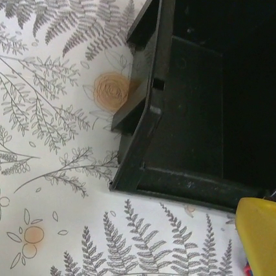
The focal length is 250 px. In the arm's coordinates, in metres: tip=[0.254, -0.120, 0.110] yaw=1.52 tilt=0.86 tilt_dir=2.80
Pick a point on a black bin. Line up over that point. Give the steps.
Black bin: at (220, 82)
Going straight down, the gripper lands at: (68, 215)
Offset right in the image ~ 0.151 m
Offset up in the image ~ 0.127 m
Image right, in the arm's axes = (cos(yaw), sin(yaw)) = (cos(1.52), sin(1.52)) = (0.051, 0.999)
Image up, in the arm's axes = (-sin(yaw), cos(yaw)) = (-0.999, 0.051)
Move = offset right * image right + offset up * image up = 0.151 * (0.051, 0.999) + 0.127 * (-0.999, 0.051) = (-0.119, 0.157) m
Target = tip + move = (0.254, -0.120) + (-0.119, 0.157) = (0.135, 0.037) m
Length of the move = sqrt((-0.119)**2 + 0.157**2) = 0.197 m
Already lined up (within 0.02 m)? 0.197 >= 0.02, so no
